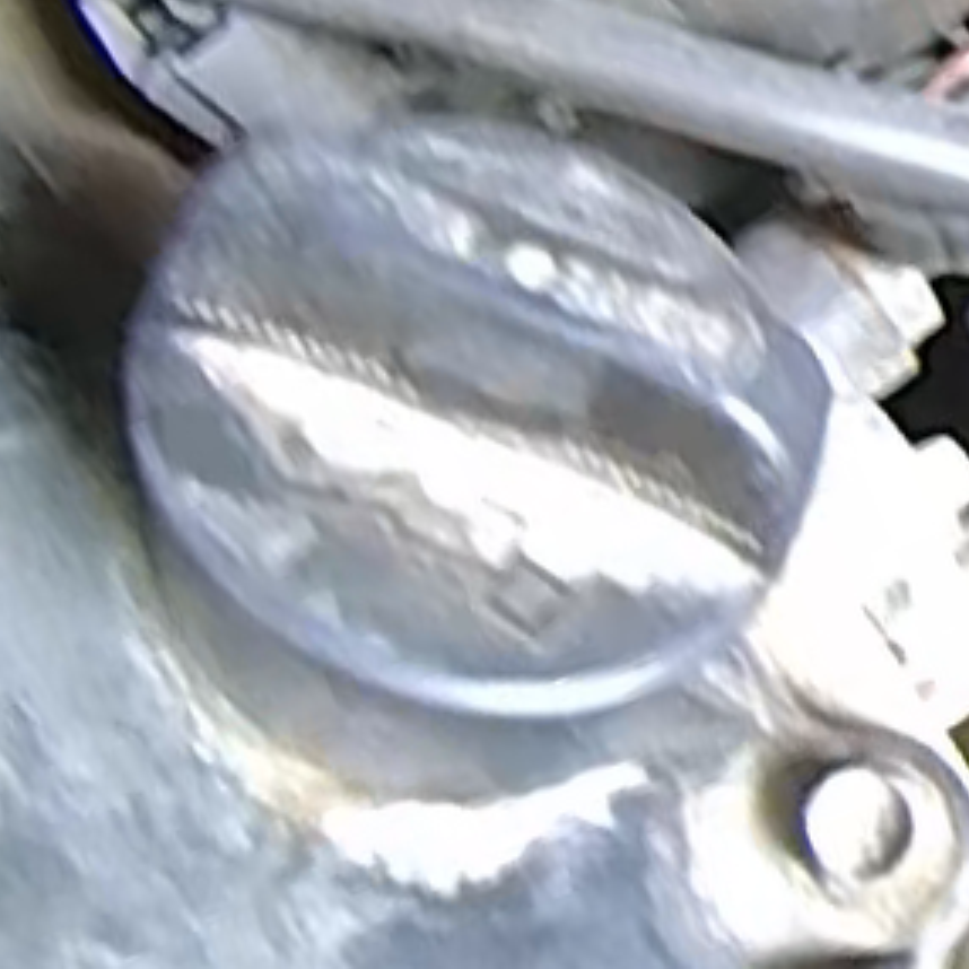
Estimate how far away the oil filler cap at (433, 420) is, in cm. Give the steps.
Opposite edges: (120, 389), (833, 389)
Physical size ≈ 4.8 cm
Size in the image = 833 - 120 = 713 px
Focal length ≈ 1970 px
Depth = focal length * physical size / size in the image = 1970 * 4.8 / 713 = 13.3 cm
